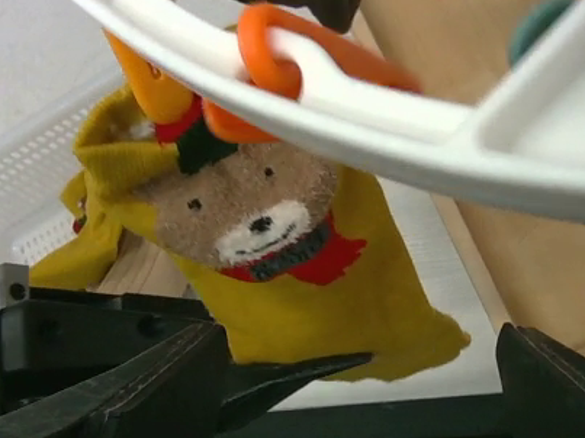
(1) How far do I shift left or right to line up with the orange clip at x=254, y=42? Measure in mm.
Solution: 13 mm to the left.
